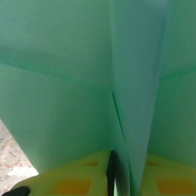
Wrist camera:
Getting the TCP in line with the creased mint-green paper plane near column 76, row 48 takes 1.8 cm to the left and 4.2 cm up.
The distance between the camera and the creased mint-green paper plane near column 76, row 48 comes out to 8.9 cm.
